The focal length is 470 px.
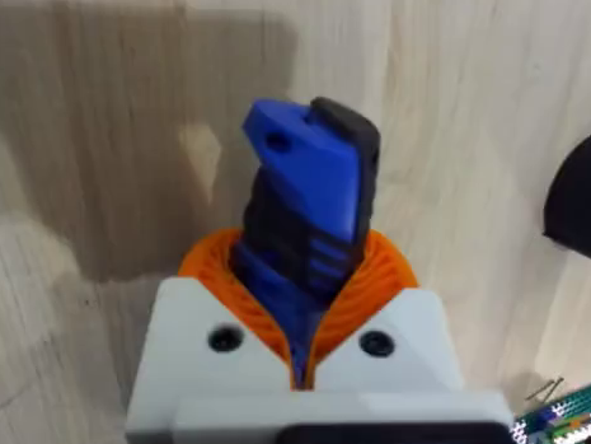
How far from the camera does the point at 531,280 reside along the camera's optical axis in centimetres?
34.3

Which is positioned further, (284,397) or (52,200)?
(52,200)

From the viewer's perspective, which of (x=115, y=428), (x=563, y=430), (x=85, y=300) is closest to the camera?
(x=85, y=300)

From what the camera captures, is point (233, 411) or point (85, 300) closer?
point (233, 411)

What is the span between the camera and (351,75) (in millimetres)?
208

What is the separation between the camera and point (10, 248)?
169 mm

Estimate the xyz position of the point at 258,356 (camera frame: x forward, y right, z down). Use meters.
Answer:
(0.124, -0.010, 0.036)

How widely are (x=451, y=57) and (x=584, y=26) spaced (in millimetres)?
99

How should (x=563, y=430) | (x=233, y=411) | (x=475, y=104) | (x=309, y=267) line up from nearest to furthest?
(x=233, y=411), (x=309, y=267), (x=475, y=104), (x=563, y=430)

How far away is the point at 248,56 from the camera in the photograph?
184mm

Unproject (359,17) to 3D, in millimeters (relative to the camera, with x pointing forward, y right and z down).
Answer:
(200, 27, -88)

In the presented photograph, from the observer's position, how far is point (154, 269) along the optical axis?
199mm

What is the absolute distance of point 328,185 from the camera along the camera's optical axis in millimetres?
150

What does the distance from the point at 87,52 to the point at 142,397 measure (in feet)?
0.377

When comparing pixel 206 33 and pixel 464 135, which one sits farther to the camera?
pixel 464 135

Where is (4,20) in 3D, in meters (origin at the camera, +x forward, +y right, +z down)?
(0.143, -0.091, -0.063)

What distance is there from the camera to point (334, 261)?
159mm

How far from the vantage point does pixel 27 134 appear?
15.8 cm

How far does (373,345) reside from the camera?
0.134 metres

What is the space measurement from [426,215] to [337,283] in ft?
0.400

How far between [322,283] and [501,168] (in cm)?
17.3

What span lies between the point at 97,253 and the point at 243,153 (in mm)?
72

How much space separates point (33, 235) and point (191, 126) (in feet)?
0.236
